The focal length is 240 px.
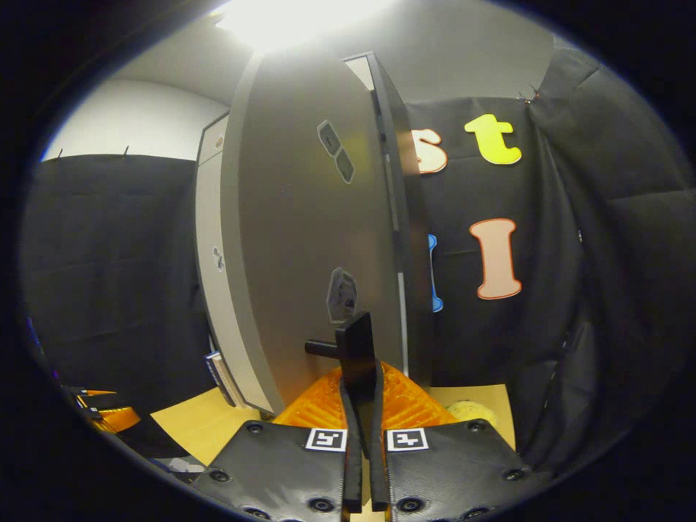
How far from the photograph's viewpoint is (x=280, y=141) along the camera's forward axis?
0.124 meters

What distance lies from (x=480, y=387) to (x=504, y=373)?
0.383ft

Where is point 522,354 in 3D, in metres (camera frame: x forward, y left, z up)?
(0.625, -0.647, -0.399)

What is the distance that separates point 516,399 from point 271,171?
113.3 centimetres

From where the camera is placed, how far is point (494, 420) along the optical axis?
0.379 m

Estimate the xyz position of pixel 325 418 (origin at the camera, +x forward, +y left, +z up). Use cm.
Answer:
(7.6, 1.1, -7.4)

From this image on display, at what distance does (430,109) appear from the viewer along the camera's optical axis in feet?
2.429

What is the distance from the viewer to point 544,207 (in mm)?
578

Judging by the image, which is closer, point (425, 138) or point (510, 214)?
point (510, 214)

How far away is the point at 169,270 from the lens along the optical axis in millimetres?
1108

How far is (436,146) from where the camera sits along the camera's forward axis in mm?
729

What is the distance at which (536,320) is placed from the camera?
601mm

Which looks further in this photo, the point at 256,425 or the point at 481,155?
the point at 481,155

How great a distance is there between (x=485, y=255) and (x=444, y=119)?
0.635 m

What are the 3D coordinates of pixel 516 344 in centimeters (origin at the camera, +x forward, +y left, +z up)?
(64.2, -61.6, -34.6)

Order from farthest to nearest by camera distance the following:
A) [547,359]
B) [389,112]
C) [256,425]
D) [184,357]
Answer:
1. [184,357]
2. [547,359]
3. [389,112]
4. [256,425]

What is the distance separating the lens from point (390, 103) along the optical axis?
282 millimetres

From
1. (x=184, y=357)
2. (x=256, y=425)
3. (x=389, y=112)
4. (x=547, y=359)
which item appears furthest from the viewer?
(x=184, y=357)

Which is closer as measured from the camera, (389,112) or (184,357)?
(389,112)

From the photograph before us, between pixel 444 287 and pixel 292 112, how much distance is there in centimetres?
75.0

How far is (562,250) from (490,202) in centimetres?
32.5

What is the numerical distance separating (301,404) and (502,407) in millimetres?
809

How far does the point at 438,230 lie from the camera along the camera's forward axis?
74.5 cm
